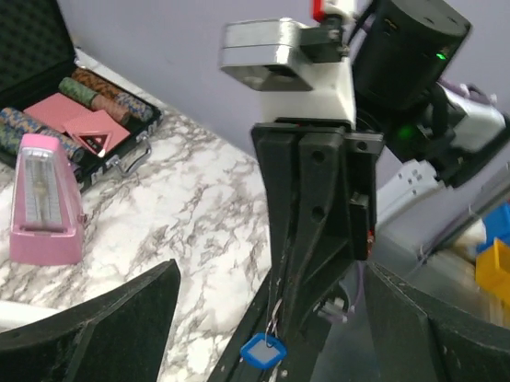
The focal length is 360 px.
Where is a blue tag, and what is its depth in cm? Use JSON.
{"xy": [263, 350], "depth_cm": 22.0}
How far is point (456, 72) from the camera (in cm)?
64.8
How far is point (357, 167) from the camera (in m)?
0.222
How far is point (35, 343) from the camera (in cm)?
6.8
